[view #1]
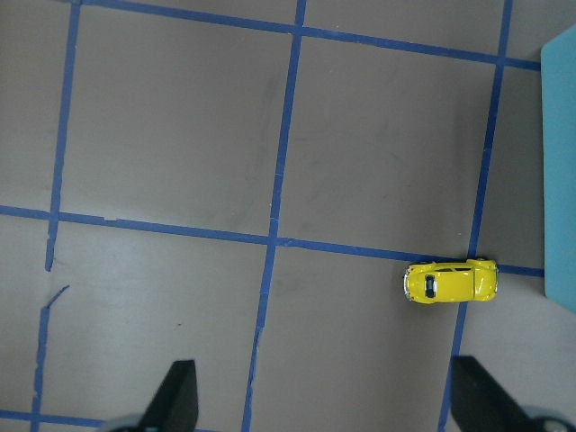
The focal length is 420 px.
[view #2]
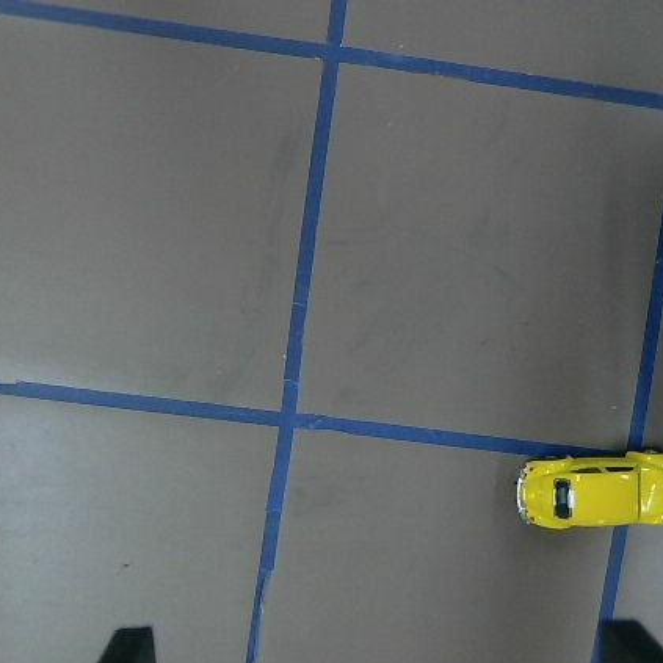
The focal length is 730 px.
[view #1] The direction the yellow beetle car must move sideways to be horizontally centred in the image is left.
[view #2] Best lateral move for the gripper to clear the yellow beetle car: left.
